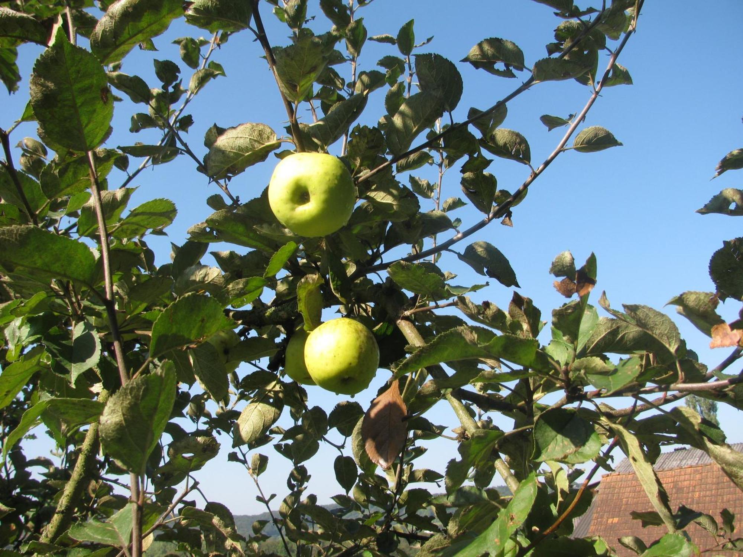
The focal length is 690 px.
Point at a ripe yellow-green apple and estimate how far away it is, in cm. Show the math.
Pixel: (311, 194)
Edge pixels: (272, 173), (350, 214)
Span in pixels = √((350 - 272)² + (214 - 173)²) = 88 px
Real span ≈ 7.4 cm
Depth = focal length × real span / span in pixels = 690 × 7.4 / 88 = 58.0 cm
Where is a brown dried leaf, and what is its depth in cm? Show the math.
Pixel: (385, 427)
Edge pixels: (379, 465), (393, 381)
Span in pixels = √((393 - 379)² + (465 - 381)²) = 85 px
Real span ≈ 6.8 cm
Depth = focal length × real span / span in pixels = 690 × 6.8 / 85 = 55.2 cm
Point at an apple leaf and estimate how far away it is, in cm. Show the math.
Pixel: (70, 96)
Edge pixels: (57, 31), (85, 150)
Span in pixels = √((85 - 57)² + (150 - 31)²) = 122 px
Real span ≈ 8.3 cm
Depth = focal length × real span / span in pixels = 690 × 8.3 / 122 = 46.9 cm
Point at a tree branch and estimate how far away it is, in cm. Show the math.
Pixel: (523, 186)
Edge pixels: (353, 275), (632, 32)
Span in pixels = √((632 - 353)² + (275 - 32)²) = 370 px
Real span ≈ 36.2 cm
Depth = focal length × real span / span in pixels = 690 × 36.2 / 370 = 67.5 cm
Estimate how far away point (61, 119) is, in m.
0.476
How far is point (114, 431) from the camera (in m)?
0.404
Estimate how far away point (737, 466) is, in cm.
43.4
